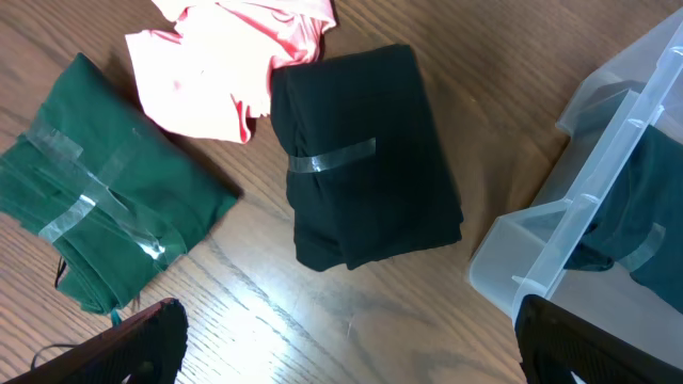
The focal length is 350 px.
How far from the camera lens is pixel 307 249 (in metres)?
0.28

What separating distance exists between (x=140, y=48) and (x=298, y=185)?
17.4 cm

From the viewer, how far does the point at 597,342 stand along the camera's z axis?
0.07 meters

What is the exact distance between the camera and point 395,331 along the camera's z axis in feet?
1.01

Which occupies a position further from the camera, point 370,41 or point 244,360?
point 370,41

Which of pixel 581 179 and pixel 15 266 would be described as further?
pixel 15 266

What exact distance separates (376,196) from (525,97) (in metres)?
0.18

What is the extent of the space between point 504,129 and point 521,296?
0.19 meters

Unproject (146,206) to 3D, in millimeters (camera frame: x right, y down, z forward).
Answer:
(-153, 11, 267)

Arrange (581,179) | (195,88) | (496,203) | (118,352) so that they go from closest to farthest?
1. (118,352)
2. (581,179)
3. (195,88)
4. (496,203)

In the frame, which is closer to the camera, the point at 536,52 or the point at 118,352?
the point at 118,352

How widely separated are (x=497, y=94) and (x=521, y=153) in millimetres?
60

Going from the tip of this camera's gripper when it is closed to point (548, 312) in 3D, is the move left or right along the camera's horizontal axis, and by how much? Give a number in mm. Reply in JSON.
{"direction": "right", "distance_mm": 49}

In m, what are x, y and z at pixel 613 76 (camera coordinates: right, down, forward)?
(0.255, -0.110, 0.324)

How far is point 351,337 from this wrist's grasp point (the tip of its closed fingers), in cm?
23.2

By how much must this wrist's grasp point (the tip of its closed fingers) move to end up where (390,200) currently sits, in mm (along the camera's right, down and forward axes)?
(37, -28, 178)

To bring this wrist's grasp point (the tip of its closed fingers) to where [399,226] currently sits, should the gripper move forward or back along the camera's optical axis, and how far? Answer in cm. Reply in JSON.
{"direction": "forward", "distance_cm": 17.6}

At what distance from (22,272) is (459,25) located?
45.9 centimetres

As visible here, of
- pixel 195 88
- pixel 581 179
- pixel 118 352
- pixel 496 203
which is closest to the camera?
pixel 118 352

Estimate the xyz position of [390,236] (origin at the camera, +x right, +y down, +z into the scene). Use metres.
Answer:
(0.035, 0.034, 0.268)

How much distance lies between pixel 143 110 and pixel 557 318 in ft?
1.14

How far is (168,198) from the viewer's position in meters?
0.27

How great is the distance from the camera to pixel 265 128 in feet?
1.04

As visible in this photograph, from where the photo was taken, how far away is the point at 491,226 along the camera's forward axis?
1.042 ft

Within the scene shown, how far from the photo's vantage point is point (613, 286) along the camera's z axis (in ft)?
1.03

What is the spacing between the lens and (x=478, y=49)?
330mm

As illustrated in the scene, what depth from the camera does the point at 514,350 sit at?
1.015ft
